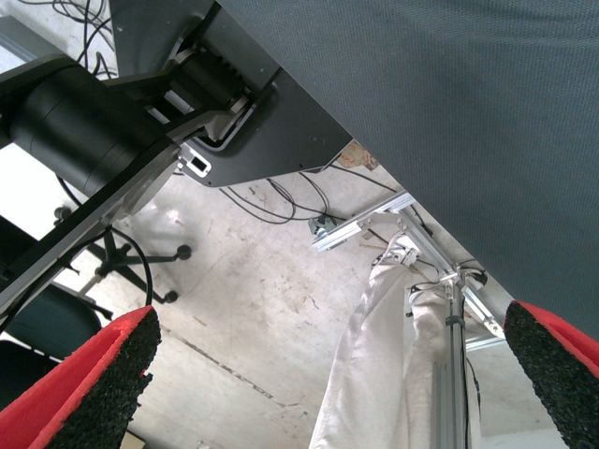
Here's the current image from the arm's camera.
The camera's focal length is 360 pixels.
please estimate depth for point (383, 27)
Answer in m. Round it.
Somewhere near 0.15 m.
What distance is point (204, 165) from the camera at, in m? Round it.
I'd estimate 0.98 m.
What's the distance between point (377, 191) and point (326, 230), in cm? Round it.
About 24 cm, straight-line.
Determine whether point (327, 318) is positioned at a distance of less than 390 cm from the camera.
Yes.
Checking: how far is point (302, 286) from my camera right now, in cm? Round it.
The camera is 176 cm from point (302, 286).
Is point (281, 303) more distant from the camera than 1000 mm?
Yes.
